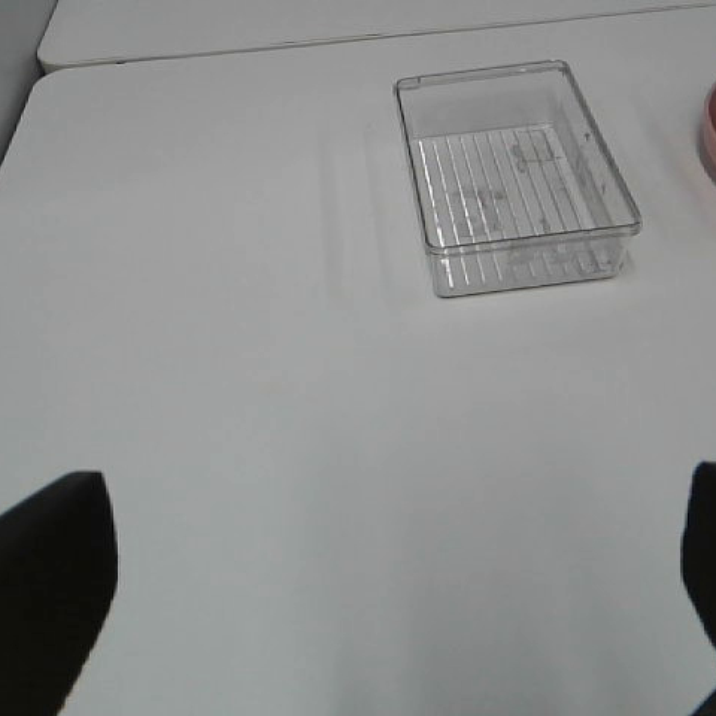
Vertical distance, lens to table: 14.0 in
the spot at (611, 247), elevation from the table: 1.1 in
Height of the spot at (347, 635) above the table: 0.0 in
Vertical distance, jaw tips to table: 9.6 in
